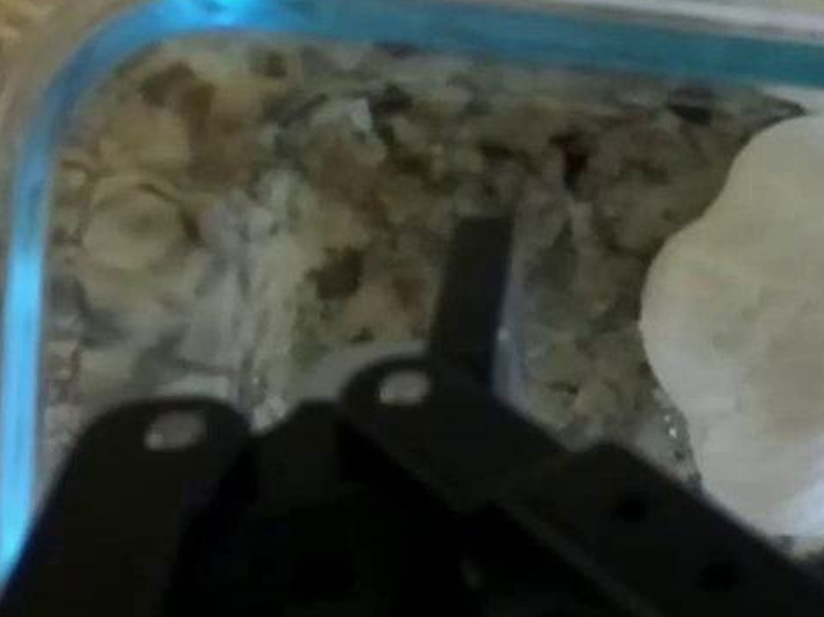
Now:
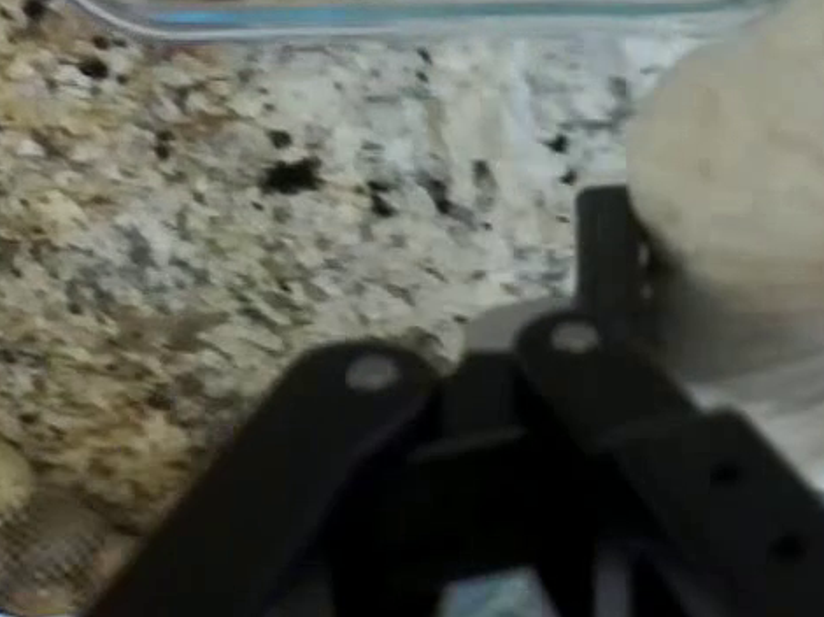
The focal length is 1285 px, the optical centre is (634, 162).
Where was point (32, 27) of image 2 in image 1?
out of view
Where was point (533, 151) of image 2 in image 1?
out of view
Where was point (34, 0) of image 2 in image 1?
out of view
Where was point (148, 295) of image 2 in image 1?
out of view
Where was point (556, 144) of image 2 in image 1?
out of view
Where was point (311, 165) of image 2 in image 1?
out of view
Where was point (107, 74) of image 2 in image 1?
out of view
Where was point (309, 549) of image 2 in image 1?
on the gripper
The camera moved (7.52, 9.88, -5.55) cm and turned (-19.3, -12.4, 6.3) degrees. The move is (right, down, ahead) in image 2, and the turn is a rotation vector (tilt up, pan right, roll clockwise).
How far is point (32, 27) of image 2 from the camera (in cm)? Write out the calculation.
In image 1: out of view, so can't triangulate
Depth ≈ 33.7 cm
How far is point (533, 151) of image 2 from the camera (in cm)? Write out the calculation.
In image 1: out of view, so can't triangulate
Depth ≈ 34.4 cm
